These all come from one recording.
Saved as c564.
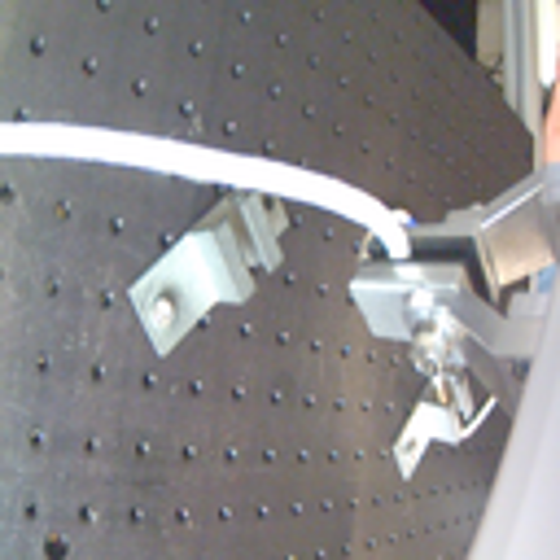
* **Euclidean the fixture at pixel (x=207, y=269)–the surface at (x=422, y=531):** 24 centimetres
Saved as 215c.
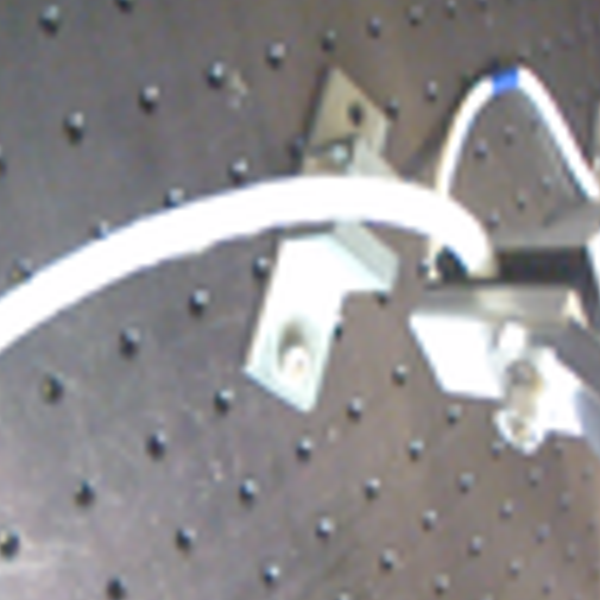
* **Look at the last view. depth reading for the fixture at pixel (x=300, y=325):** 22 centimetres
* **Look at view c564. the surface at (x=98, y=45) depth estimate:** 19 centimetres
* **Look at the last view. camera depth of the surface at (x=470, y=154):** 28 centimetres
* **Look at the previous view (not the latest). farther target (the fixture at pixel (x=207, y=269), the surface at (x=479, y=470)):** the surface at (x=479, y=470)
